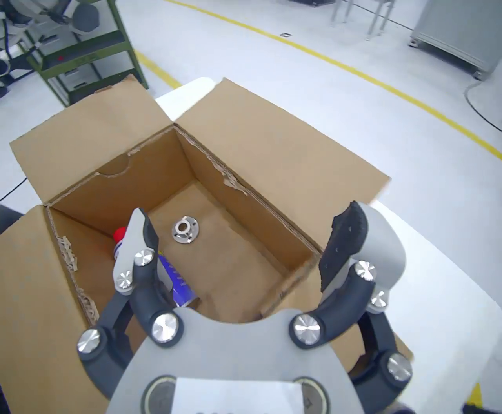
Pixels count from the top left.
How broad is the flange at (186, 231) (cm)? A rough figure will do. Return JSON.
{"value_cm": 6}
Which object, the flange at (186, 231) or the box at (274, 156), has more distance to the camera? Return JSON.
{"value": "flange"}
how far is the flange at (186, 231) from the box at (274, 156) in real life
Report lengths in cm. A rough figure will do. Return JSON.
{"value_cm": 23}
